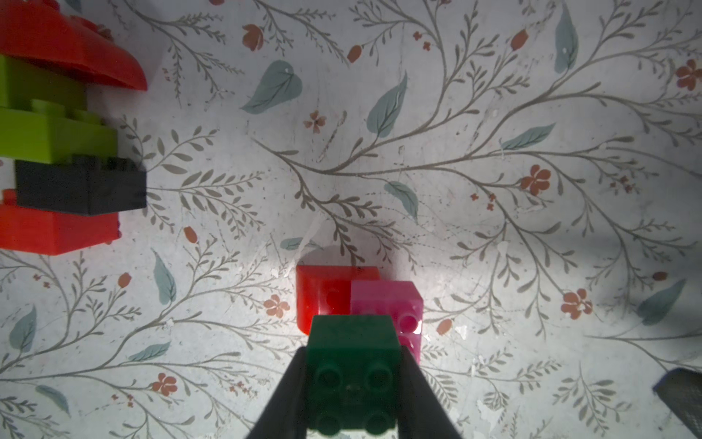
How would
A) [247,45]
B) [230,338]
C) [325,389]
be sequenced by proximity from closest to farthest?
1. [325,389]
2. [247,45]
3. [230,338]

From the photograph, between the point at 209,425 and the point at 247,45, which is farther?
the point at 209,425

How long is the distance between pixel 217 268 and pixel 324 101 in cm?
10.7

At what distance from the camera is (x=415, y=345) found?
0.11 meters

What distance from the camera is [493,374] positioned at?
15.3 cm

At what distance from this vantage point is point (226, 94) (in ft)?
0.42

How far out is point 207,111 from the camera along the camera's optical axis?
0.425 ft

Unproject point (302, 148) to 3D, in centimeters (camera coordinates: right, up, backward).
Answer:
(-2.6, 3.5, -13.3)

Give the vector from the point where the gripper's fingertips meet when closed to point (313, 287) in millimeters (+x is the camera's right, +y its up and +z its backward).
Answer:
(-19, 18, -30)

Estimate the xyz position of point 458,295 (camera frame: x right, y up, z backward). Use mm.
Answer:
(64, -43, -145)

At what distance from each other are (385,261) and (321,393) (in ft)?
0.25

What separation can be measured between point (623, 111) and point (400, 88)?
11.9 centimetres

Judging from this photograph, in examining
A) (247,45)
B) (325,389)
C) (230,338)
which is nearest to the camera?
(325,389)

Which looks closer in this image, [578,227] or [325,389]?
[325,389]

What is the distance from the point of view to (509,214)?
13.8 centimetres

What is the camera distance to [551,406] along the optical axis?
0.16 m

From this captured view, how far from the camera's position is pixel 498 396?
0.15 m

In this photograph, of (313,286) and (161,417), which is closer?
(313,286)

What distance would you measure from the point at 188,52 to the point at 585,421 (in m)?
0.31

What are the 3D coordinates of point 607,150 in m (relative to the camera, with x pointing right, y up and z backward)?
(0.140, 0.035, -0.133)

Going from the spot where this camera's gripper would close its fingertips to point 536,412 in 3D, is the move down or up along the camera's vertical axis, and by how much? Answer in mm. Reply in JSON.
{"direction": "down", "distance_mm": 66}

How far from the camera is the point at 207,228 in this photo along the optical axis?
13.9 cm

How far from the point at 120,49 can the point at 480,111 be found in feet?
0.59

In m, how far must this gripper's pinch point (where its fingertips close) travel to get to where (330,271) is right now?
0.05

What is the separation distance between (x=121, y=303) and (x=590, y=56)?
28.9 centimetres

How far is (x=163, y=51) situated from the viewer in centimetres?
12.5

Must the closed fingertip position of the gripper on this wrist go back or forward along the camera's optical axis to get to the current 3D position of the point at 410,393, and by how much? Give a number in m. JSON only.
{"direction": "back", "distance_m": 0.024}
